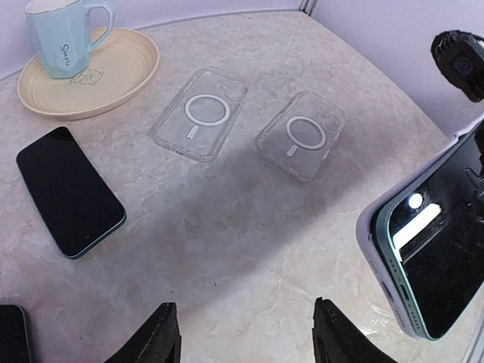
Question: What is the Euclidean distance from the gripper fingertips to the phone @ x=81, y=212? Give it in centimetres.
Answer: 18.7 centimeters.

